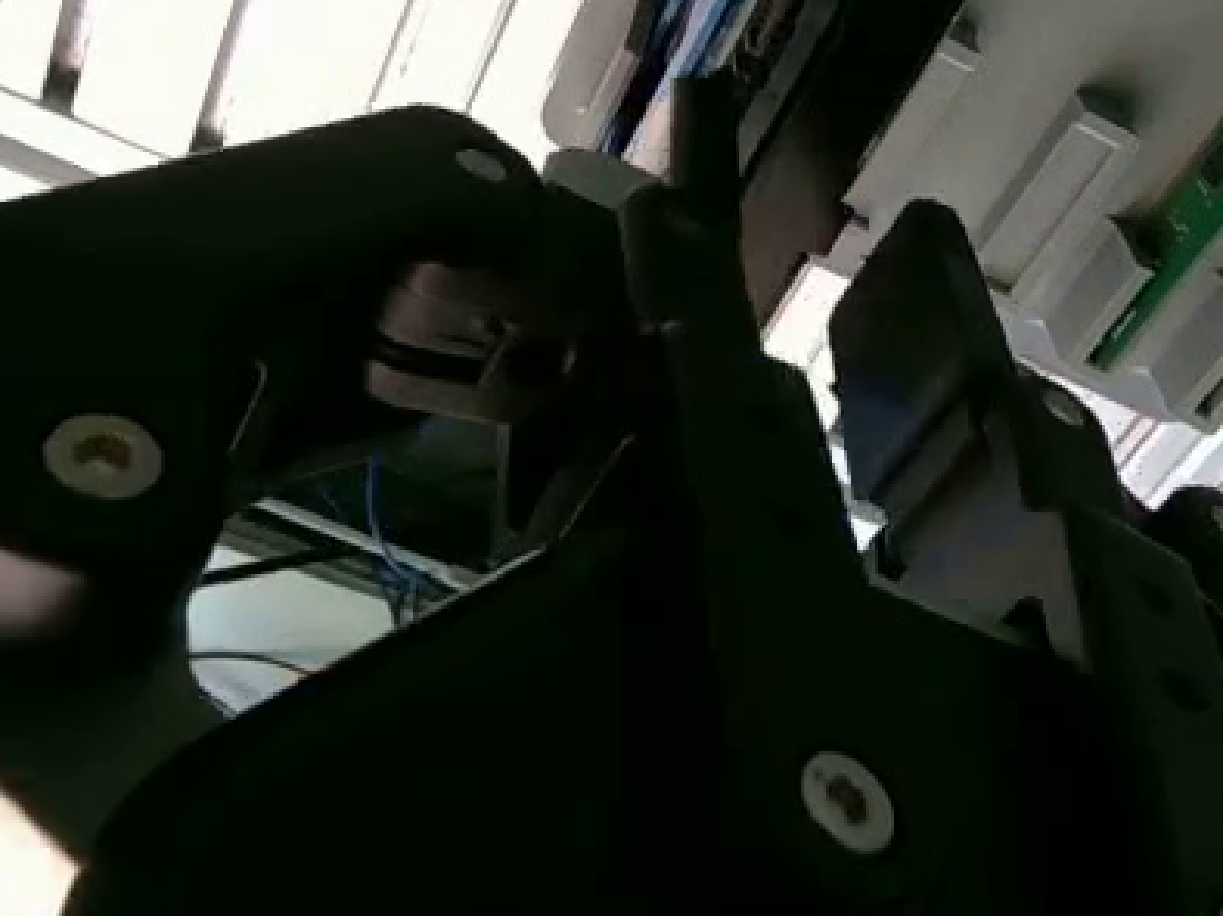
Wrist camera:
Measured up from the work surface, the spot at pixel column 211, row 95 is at 0 mm.
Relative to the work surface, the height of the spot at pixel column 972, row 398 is 199 mm.
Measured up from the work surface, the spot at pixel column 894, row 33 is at 153 mm.
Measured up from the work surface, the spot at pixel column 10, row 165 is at 0 mm.
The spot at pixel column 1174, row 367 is 17 mm above the work surface.
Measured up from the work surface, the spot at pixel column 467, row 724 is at 254 mm.
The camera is 298 mm above the work surface.
